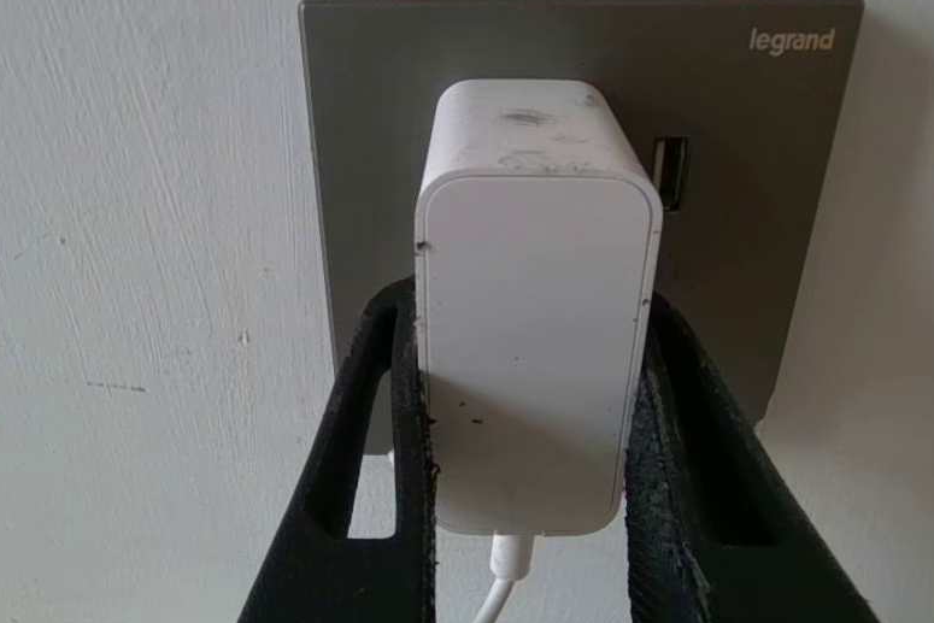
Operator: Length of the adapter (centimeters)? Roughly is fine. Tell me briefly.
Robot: I'd guess 7 cm.
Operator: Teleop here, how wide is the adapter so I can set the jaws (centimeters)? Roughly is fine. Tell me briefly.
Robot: The adapter: about 3 cm.
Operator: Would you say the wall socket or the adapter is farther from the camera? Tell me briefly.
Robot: Looks like the wall socket.
